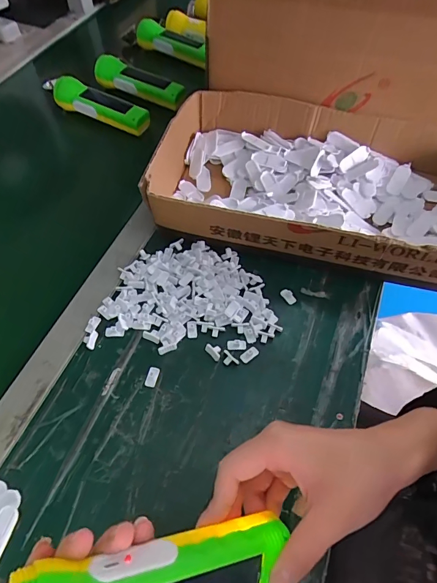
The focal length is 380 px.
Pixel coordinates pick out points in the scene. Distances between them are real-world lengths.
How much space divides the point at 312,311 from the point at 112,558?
1.037 feet

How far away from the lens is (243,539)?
0.789ft

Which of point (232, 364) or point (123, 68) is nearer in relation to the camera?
point (232, 364)

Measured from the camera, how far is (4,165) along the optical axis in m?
0.95

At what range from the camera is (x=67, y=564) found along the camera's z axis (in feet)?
0.67

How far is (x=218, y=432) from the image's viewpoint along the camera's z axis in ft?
1.24

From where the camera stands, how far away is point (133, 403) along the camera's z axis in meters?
0.39

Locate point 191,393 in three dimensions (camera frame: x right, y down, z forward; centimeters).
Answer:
(-2.8, 10.5, 39.6)

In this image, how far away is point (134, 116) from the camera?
1.985 ft

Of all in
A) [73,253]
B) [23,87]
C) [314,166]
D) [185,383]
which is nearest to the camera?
[185,383]

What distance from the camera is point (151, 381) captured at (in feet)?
1.31

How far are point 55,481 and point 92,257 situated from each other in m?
0.87

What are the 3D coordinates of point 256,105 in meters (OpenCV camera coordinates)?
(0.055, -0.270, 0.554)

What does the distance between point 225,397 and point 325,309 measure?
16.2 cm

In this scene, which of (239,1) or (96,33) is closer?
(239,1)

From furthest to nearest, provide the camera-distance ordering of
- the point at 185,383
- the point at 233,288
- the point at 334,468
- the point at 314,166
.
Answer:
the point at 314,166 > the point at 233,288 > the point at 185,383 > the point at 334,468

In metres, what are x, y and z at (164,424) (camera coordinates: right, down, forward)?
(-0.054, 0.131, 0.379)

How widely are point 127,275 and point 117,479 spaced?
0.730ft

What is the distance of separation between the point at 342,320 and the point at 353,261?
70mm

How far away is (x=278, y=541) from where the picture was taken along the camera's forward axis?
24.5cm

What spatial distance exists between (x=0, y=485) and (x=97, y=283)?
0.23 meters

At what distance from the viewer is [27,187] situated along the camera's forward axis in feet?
3.31

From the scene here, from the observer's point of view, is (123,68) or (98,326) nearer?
(98,326)
